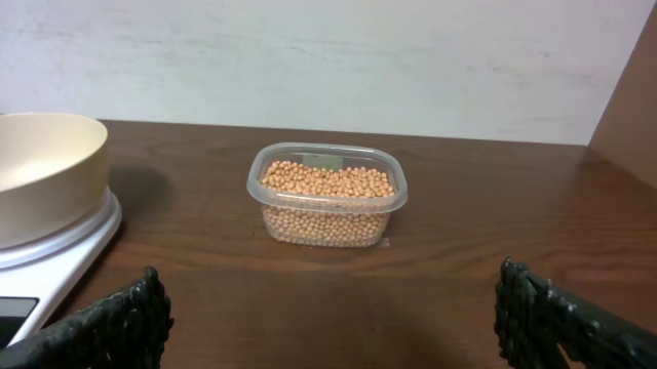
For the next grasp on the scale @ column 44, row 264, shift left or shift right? Left!
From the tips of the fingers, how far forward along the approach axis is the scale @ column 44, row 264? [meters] That'd be 0.150 meters.
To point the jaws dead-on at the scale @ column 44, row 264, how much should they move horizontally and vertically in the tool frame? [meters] It's 0.237 meters left and 0.107 meters down.
